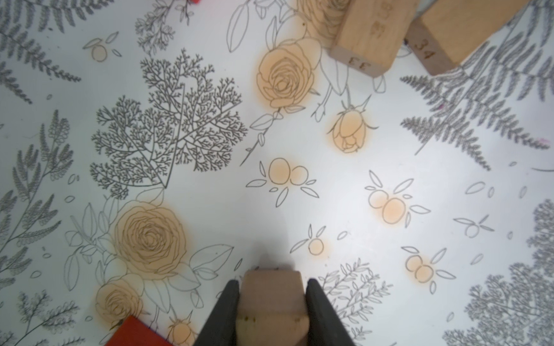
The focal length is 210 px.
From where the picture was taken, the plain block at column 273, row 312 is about 7.4 centimeters away.
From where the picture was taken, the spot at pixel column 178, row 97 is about 10.3 centimeters away.
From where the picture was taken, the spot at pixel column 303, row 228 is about 11.3 centimeters away.
